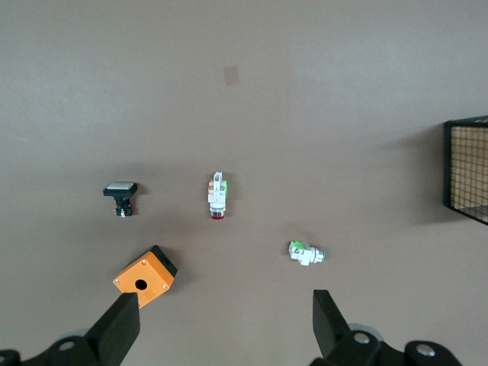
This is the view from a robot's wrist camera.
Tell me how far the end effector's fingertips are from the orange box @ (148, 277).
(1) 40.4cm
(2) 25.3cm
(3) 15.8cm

1

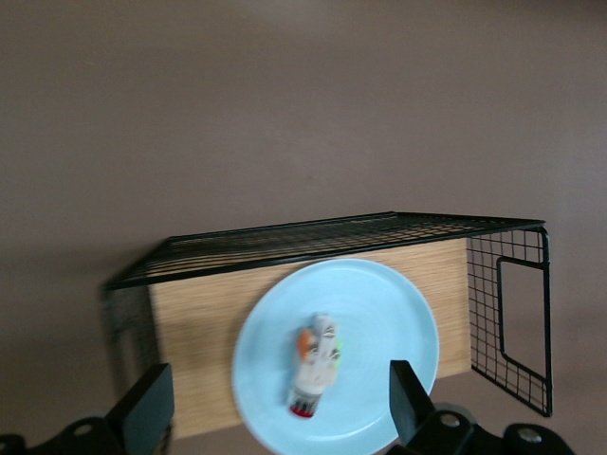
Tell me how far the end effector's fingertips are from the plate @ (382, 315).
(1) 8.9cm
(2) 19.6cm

2

